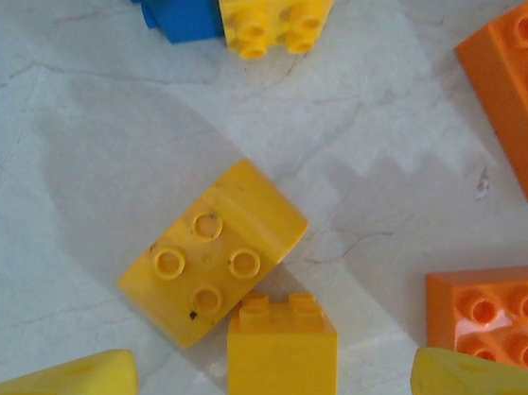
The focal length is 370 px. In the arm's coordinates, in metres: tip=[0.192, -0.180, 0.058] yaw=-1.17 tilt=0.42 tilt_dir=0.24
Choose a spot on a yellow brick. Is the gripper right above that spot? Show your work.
Yellow brick: pixel (281, 379)
Spot straight below the gripper: (272, 357)
Error right in the image ≈ 0.003 m
Error up in the image ≈ -0.007 m
Image right, in the arm's axes = (cos(yaw), sin(yaw)) = (cos(-1.17), sin(-1.17)) = (0.390, -0.921)
Image up, in the arm's axes = (-sin(yaw), cos(yaw)) = (0.921, 0.390)
Move = error right · image right + error up · image up = 0.003 · (0.390, -0.921) + (-0.007) · (0.921, 0.390) = (-0.005, -0.005) m
Target = tip + move = (0.192, -0.180) + (-0.005, -0.005) = (0.187, -0.185) m
Length of the move = √((-0.005)² + (-0.005)²) = 0.007 m
Lined up (within 0.02 m)? 0.007 < 0.02, so yes
